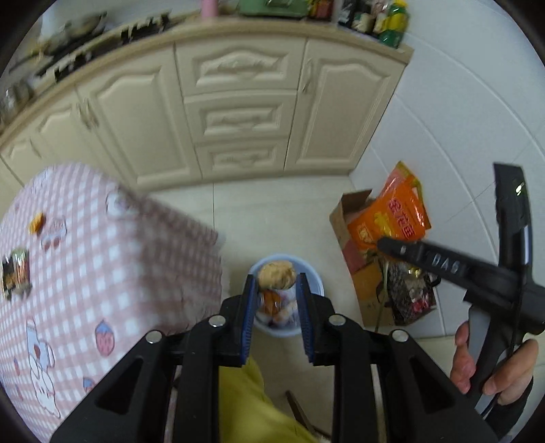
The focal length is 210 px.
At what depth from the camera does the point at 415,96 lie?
0.531 meters

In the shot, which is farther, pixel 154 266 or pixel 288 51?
pixel 288 51

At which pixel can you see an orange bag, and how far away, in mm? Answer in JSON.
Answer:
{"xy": [391, 217], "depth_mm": 725}

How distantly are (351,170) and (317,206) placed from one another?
316 millimetres

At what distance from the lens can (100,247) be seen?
156 millimetres

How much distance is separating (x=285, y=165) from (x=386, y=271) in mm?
680

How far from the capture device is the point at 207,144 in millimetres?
795

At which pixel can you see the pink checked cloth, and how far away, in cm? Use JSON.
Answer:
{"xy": [101, 272], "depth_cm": 14.5}

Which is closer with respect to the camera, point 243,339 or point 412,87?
point 243,339

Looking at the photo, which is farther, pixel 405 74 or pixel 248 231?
pixel 248 231

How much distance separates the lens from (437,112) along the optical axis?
46.3 centimetres

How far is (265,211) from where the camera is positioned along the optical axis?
3.341ft

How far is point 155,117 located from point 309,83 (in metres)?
0.574

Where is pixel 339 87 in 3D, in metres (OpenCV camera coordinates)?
(0.241, -0.521, 0.627)

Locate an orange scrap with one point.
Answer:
(37, 223)

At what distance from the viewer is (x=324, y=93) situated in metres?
0.648

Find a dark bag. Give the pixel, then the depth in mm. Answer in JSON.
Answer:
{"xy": [409, 292], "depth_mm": 586}

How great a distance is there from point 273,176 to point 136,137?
2.303ft

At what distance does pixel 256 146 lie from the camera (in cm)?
85.9

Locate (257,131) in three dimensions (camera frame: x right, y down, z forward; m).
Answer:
(-0.068, -0.390, 0.781)

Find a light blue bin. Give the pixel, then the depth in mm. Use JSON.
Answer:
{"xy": [315, 282], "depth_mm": 636}

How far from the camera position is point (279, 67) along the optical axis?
1.768 feet
